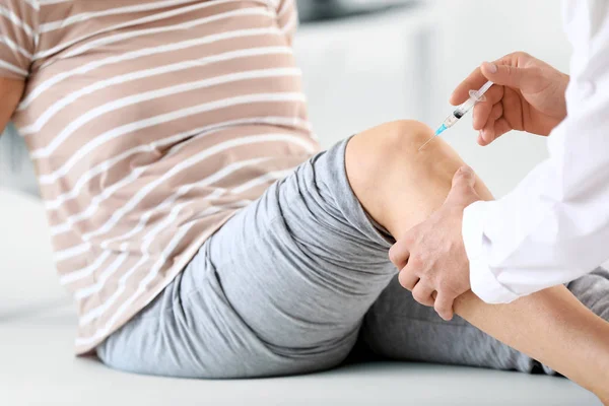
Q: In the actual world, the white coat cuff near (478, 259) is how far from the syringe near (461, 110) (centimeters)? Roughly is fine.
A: 26 cm
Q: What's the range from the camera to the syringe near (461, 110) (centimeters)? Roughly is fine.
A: 139 cm
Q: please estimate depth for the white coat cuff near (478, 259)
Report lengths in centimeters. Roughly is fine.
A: 118 cm
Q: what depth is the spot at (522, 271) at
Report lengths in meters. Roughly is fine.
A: 1.15 m
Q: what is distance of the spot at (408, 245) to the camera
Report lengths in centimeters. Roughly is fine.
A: 126 cm
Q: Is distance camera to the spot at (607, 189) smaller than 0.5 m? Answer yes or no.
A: No
